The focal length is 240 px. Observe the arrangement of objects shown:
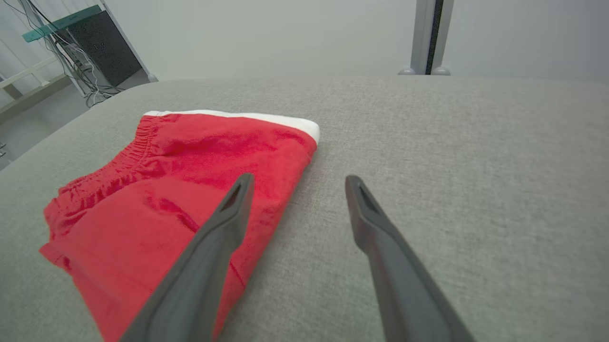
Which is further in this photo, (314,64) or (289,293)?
(314,64)

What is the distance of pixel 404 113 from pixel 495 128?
7.1cm

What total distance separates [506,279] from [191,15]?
84.1 centimetres

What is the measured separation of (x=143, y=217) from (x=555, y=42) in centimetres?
65.2

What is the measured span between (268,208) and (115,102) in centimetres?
47.1

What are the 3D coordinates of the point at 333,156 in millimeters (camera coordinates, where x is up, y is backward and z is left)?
(9, -188, -25)

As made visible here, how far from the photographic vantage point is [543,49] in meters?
0.402

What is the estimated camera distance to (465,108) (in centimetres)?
20.6

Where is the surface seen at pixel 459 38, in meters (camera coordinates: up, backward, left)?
(0.257, -0.450, -0.313)

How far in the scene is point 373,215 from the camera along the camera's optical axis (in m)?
0.084

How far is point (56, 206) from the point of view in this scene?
14.8cm

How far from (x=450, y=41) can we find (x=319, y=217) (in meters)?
0.513

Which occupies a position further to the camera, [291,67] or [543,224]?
[291,67]

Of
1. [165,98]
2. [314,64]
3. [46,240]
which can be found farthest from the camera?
[314,64]

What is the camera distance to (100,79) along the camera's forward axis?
145.7 centimetres

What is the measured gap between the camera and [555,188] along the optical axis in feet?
0.432

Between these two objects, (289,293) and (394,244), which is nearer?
(394,244)

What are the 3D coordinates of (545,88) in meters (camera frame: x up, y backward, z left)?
(0.077, -0.214, -0.236)

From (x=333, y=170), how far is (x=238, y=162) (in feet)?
0.231

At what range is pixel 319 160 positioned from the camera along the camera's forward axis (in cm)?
18.7

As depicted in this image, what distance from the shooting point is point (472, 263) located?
113 millimetres

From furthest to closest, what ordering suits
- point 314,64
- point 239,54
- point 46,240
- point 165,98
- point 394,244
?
point 239,54 → point 314,64 → point 165,98 → point 46,240 → point 394,244

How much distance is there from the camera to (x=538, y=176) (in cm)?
14.0
